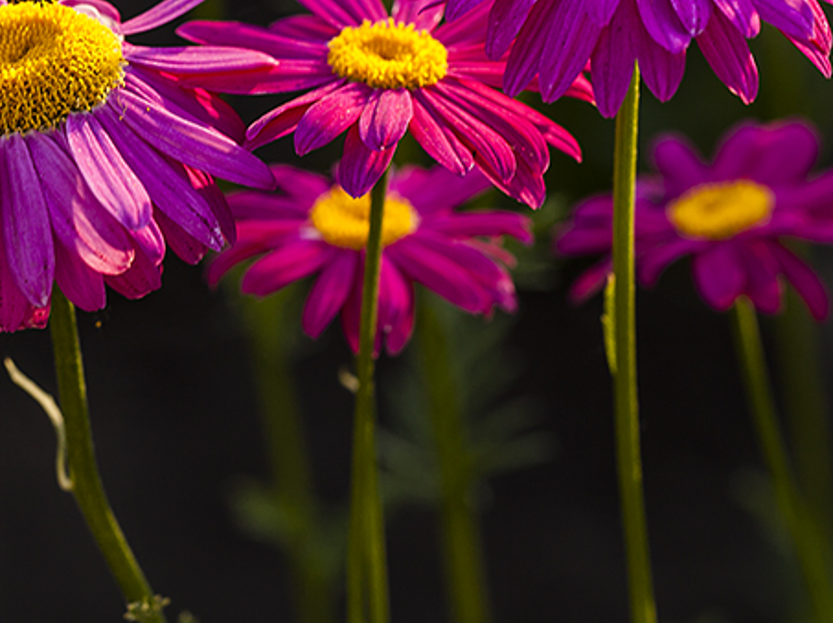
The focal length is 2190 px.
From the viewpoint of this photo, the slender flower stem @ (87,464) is 11.2 inches away.
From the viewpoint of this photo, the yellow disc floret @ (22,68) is 11.1 inches away.
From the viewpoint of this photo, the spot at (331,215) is 12.7 inches away.
